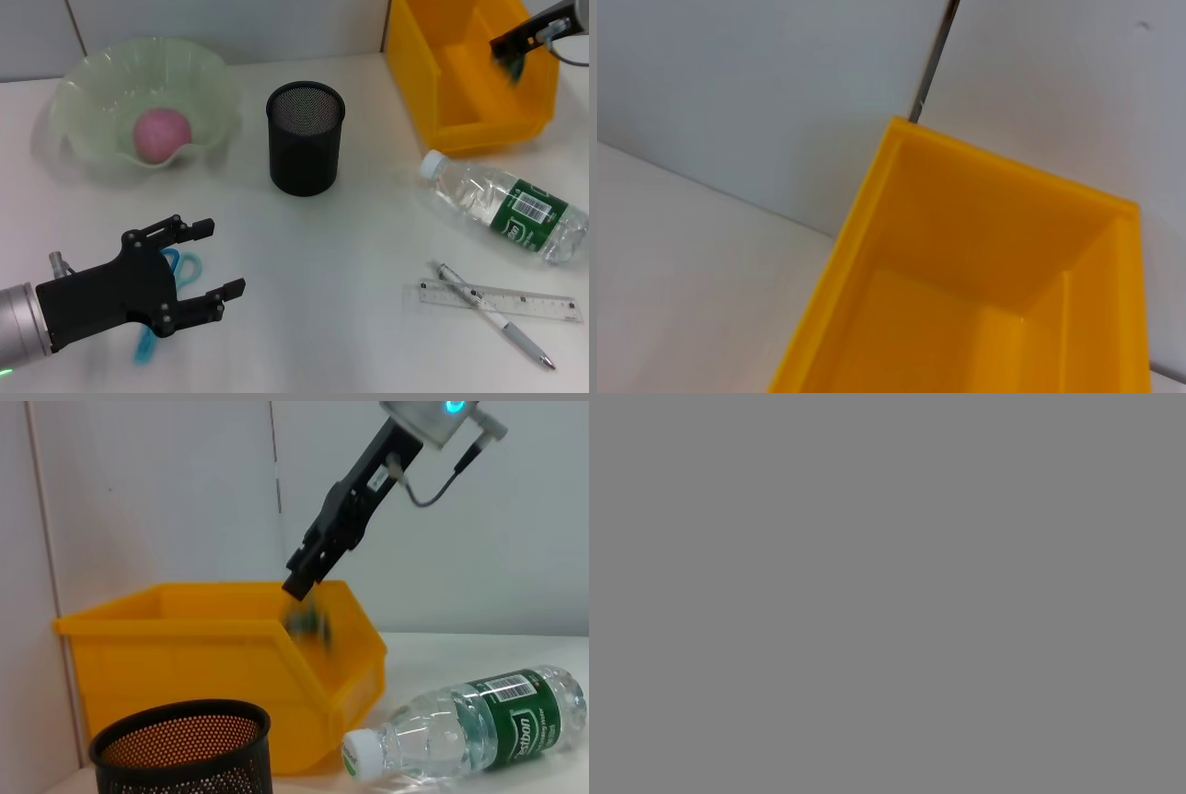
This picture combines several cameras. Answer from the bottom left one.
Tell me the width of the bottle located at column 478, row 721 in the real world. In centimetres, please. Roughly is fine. 6 cm, roughly.
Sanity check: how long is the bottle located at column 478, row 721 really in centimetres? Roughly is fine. My estimate is 18 cm.
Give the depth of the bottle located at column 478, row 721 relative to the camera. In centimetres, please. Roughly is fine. About 46 cm.
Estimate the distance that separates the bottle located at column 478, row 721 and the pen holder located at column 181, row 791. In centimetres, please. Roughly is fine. Close to 23 cm.
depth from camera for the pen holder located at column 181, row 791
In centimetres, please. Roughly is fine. Somewhere near 30 cm.
